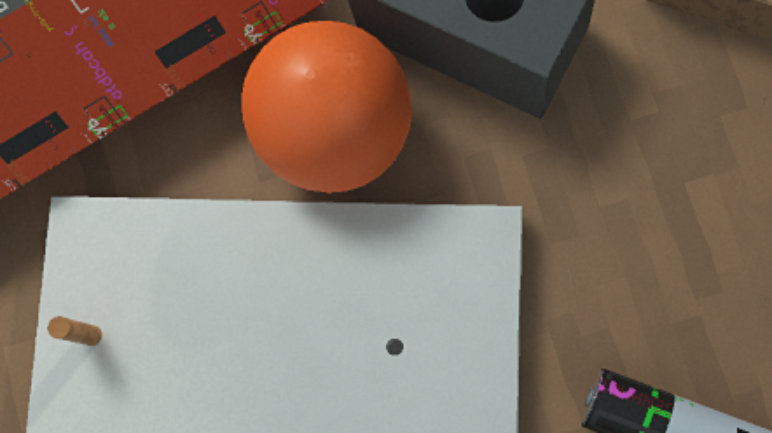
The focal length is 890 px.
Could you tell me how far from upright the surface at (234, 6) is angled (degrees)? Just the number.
48

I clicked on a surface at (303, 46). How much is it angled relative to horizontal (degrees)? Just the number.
24

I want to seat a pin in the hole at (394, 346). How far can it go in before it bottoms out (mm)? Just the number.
7

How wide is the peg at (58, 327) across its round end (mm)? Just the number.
7

